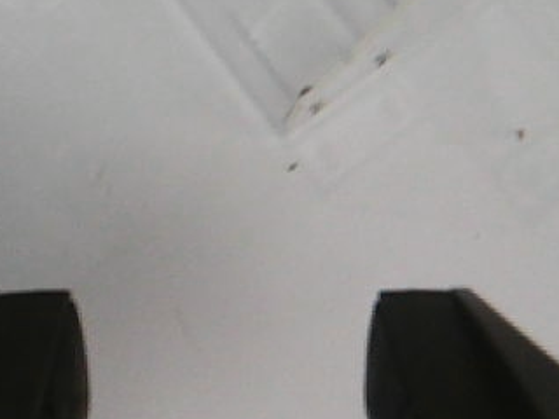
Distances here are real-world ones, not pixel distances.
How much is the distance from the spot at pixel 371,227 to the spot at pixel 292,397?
6.6 cm
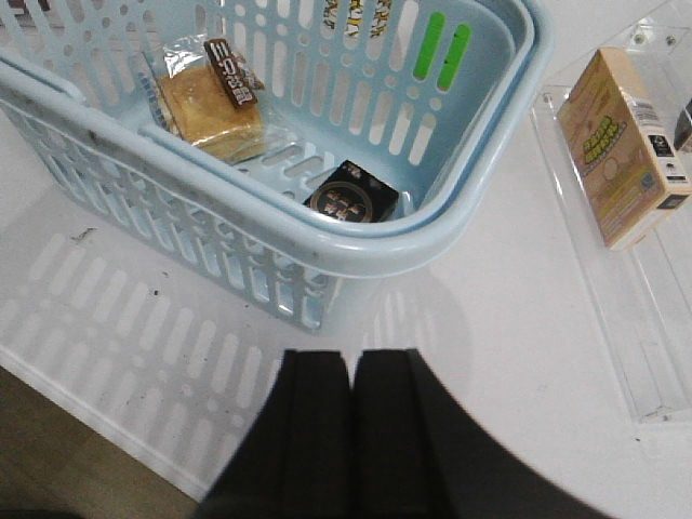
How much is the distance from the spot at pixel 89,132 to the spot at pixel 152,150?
3.0 cm
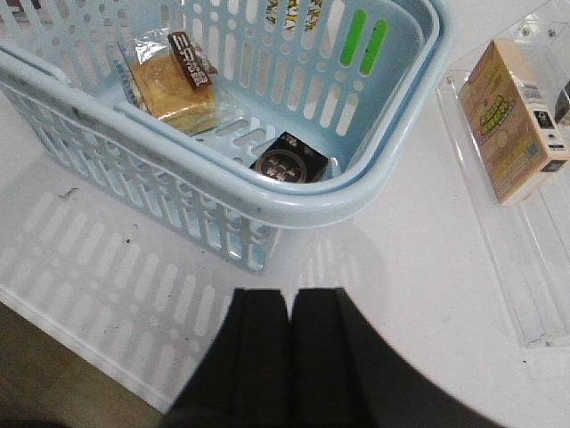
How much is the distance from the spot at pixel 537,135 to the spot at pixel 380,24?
17.8 cm
